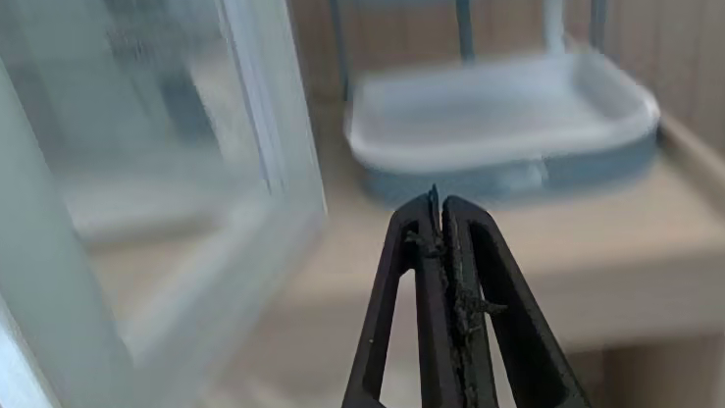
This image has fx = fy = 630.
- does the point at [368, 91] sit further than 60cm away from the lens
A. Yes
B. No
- A. Yes
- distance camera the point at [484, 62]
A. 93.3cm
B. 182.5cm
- A. 93.3cm
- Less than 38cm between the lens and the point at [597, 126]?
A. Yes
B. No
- B. No
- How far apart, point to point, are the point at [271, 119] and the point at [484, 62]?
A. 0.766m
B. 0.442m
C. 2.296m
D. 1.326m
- B. 0.442m
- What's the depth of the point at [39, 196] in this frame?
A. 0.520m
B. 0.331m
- B. 0.331m
